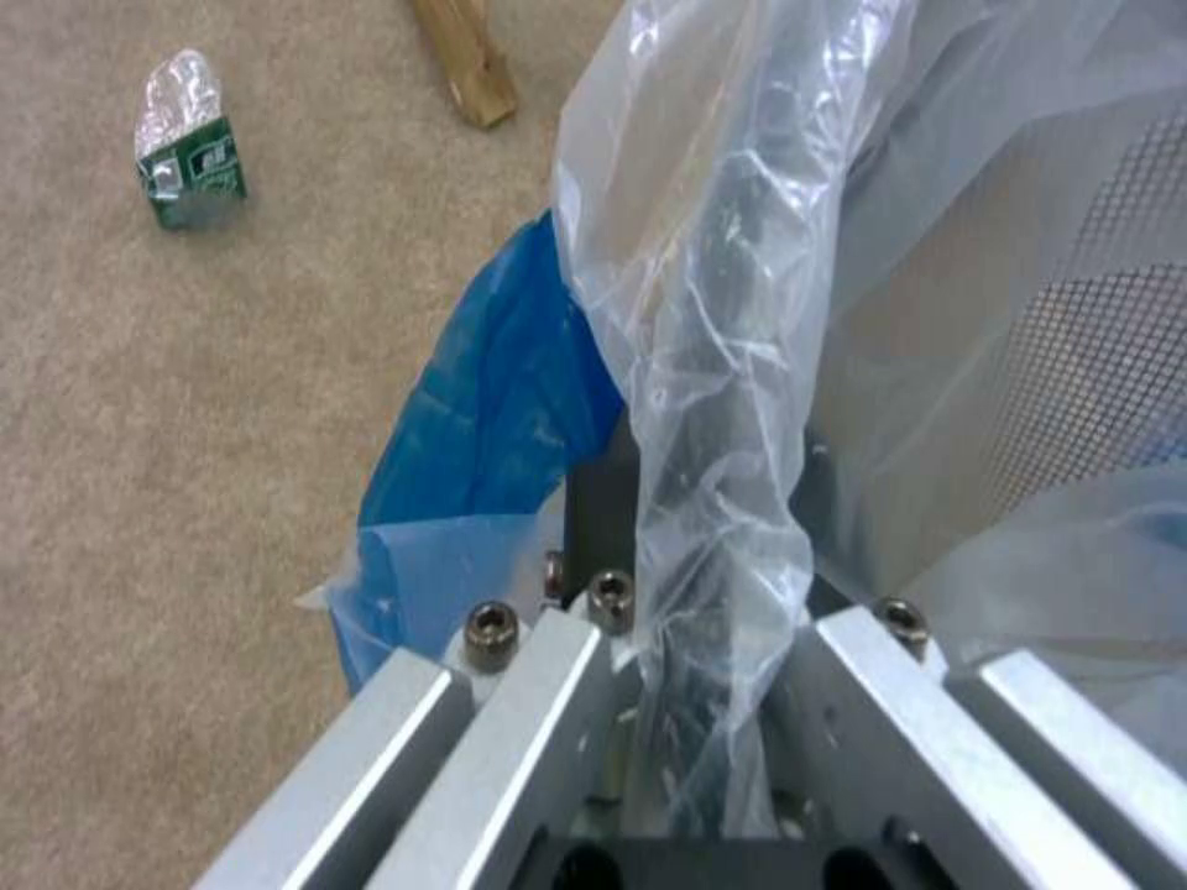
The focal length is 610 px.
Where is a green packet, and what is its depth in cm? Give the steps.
Position in the image: (192, 177)
Endpoints: (148, 200), (237, 159)
Span in the image = sqrt((237 - 148)^2 + (200 - 159)^2) = 98 px
Physical span ≈ 7.9 cm
Depth = focal length * physical span / span in the image = 610 * 7.9 / 98 = 49.2 cm
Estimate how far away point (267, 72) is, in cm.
61.5
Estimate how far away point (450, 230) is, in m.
0.569
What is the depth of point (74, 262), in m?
0.515
